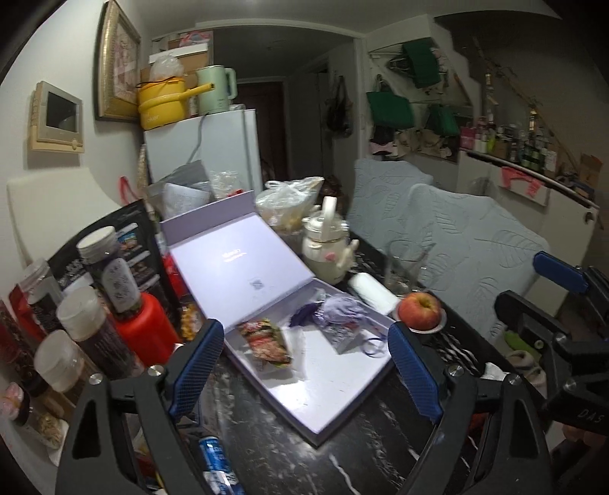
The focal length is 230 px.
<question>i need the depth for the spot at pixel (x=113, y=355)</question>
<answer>0.6 ft</answer>
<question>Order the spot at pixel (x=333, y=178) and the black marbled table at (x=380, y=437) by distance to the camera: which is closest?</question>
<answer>the black marbled table at (x=380, y=437)</answer>
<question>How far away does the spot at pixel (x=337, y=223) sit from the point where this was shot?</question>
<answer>1.5 ft</answer>
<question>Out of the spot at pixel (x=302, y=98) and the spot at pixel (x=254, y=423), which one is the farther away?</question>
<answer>the spot at pixel (x=302, y=98)</answer>
